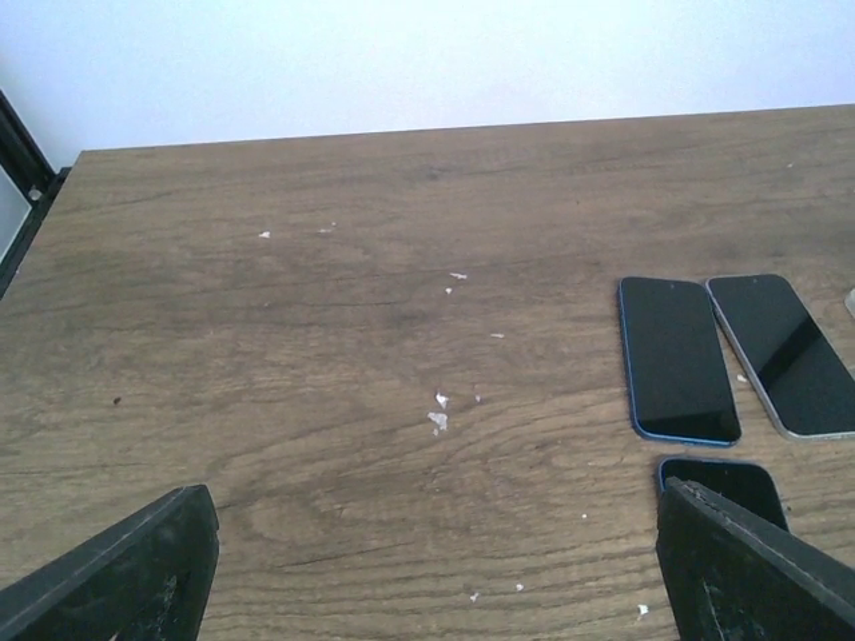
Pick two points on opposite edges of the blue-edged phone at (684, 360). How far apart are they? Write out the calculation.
True span ≈ 7.5 cm
Edges: (625, 367), (722, 356)
Span in the image = √((722 − 625)² + (367 − 356)²) = 98 px
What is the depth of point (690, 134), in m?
0.60
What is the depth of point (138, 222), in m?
0.49
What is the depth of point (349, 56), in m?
0.53
